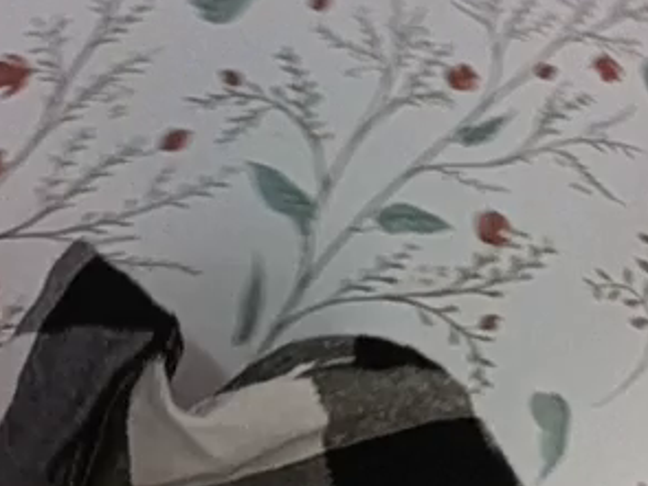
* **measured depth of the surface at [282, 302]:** 22 centimetres.
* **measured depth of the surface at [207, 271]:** 22 centimetres.
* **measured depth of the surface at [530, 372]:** 22 centimetres.
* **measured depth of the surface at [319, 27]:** 25 centimetres.
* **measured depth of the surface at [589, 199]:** 24 centimetres.
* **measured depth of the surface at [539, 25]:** 25 centimetres.
